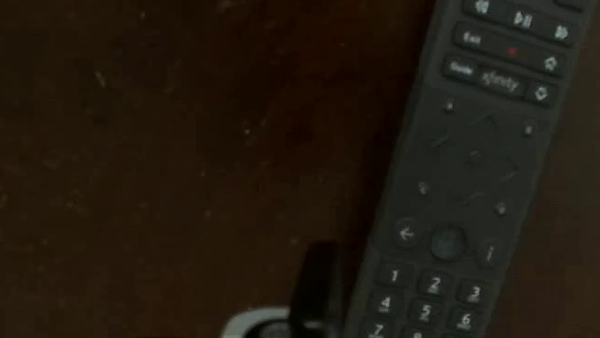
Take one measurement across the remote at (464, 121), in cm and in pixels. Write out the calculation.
Actual span ≈ 4.4 cm
Opposite edges: (406, 105), (548, 146)
Span in pixels = √((548 - 406)² + (146 - 105)²) = 148 px
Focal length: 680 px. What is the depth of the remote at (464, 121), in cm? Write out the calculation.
Distance from the camera = focal length · actual span / span in pixels = 680 · 4.4 / 148 = 20.2 cm
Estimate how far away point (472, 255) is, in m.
0.20
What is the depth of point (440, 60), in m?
0.19
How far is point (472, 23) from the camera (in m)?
0.19
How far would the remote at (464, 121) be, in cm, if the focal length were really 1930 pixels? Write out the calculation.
Distance from the camera = focal length · actual span / span in pixels = 1930 · 4.4 / 148 = 57.4 cm
